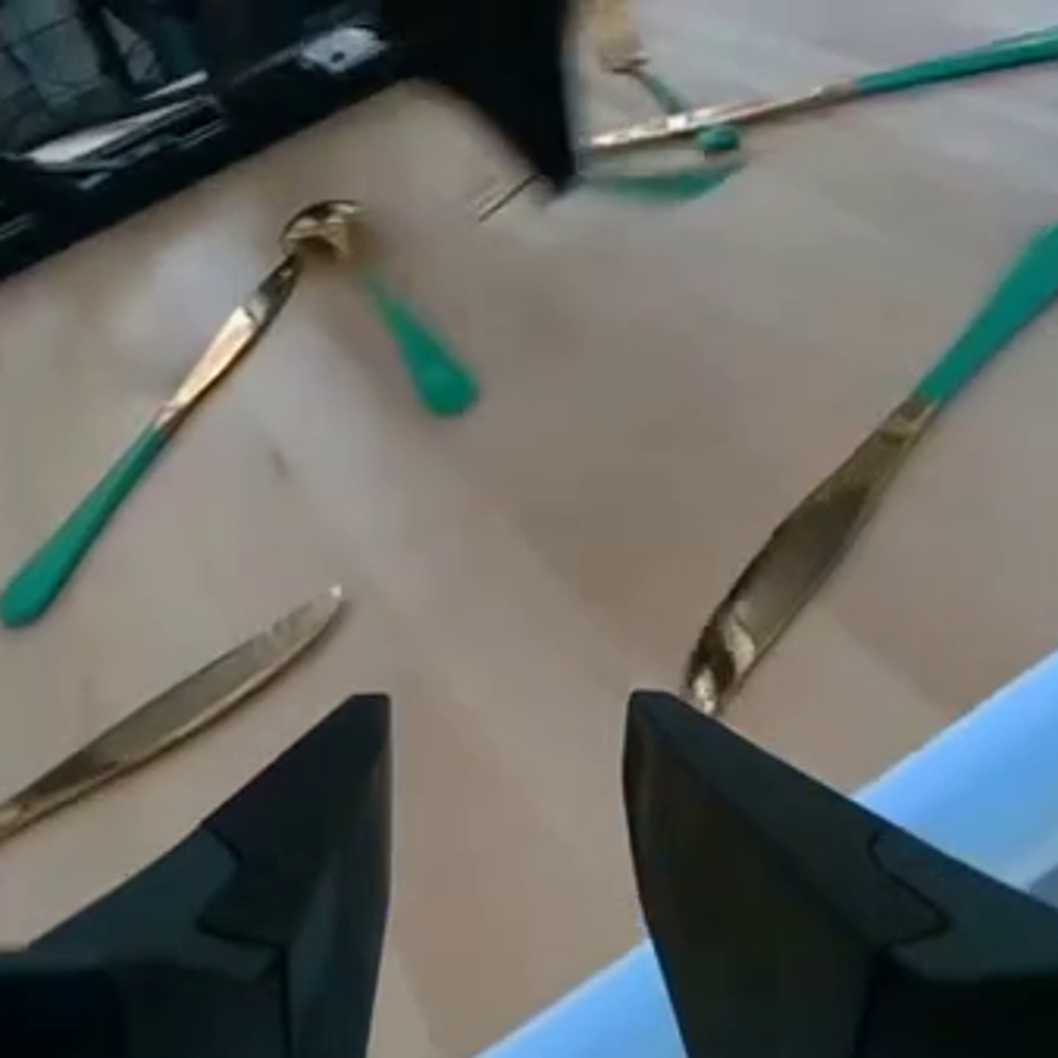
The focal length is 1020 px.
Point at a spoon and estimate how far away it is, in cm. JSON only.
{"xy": [327, 230], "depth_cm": 48.7}
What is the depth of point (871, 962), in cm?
6.1
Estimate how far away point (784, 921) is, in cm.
7.3
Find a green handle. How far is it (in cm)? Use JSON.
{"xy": [42, 577], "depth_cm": 37.4}
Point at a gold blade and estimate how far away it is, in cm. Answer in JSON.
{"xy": [195, 702], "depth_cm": 31.1}
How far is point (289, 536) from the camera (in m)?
0.354
